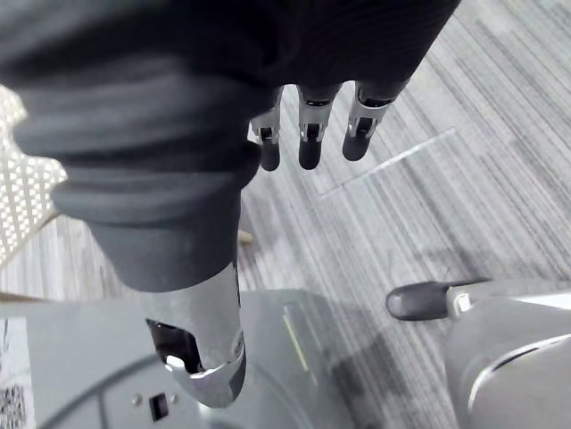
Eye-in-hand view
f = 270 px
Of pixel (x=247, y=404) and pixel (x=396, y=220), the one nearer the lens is pixel (x=247, y=404).
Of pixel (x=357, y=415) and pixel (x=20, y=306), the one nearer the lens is pixel (x=20, y=306).
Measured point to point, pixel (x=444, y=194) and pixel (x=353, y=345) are 0.347 m apart.
